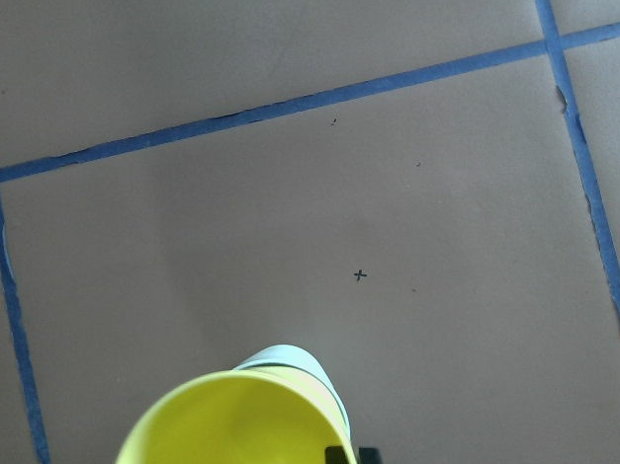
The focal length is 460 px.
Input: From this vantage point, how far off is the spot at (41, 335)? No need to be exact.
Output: 31 cm
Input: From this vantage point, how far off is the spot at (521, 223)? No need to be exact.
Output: 31 cm
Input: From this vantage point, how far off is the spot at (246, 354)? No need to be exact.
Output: 31 cm
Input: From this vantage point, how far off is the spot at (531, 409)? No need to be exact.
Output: 30 cm
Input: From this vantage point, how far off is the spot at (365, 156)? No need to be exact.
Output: 31 cm
